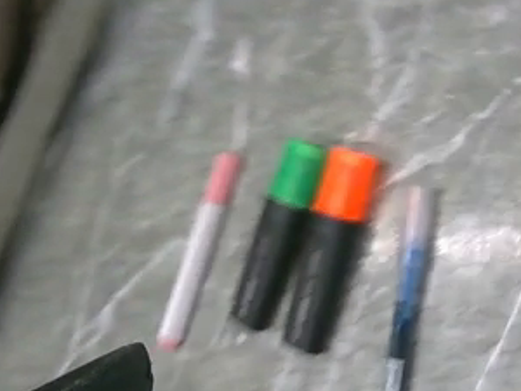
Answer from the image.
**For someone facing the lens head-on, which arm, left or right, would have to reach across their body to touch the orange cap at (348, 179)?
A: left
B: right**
B

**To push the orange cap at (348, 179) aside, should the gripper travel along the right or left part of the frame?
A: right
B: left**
A

